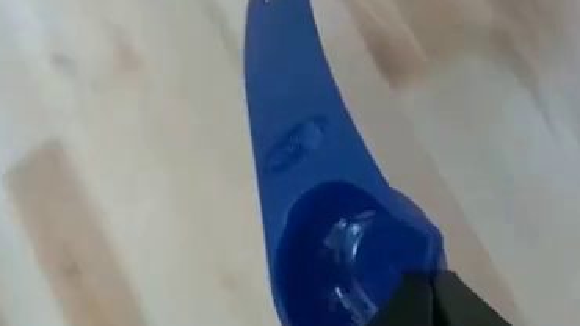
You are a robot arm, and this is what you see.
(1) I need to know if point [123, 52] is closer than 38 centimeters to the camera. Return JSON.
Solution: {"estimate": true}
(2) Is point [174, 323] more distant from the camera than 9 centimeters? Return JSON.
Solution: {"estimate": true}
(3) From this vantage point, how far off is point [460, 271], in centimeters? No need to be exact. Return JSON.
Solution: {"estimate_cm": 16}
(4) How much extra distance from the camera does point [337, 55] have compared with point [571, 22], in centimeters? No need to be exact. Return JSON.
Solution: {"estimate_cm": 4}
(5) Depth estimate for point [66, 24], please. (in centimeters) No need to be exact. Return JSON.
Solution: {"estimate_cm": 25}
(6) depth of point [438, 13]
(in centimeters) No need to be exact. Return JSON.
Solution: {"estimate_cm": 18}
